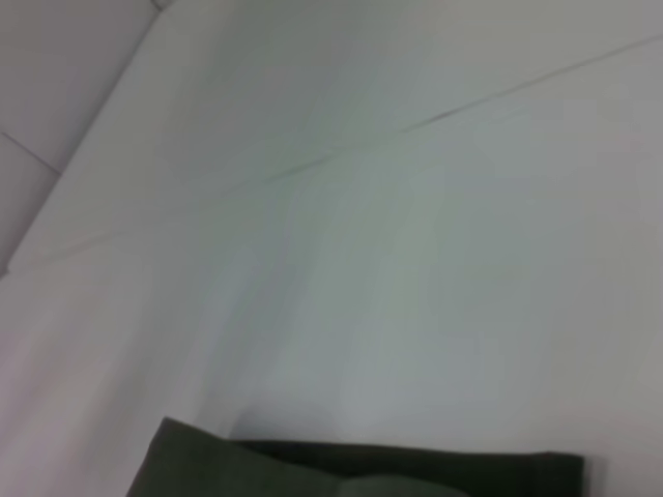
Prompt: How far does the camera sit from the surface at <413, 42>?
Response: Around 20.5 inches

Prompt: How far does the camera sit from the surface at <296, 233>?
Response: Around 18.3 inches

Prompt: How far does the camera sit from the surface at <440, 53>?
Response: Around 19.1 inches

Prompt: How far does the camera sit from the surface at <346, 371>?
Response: Around 13.7 inches

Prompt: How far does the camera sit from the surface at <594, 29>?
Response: Around 15.3 inches

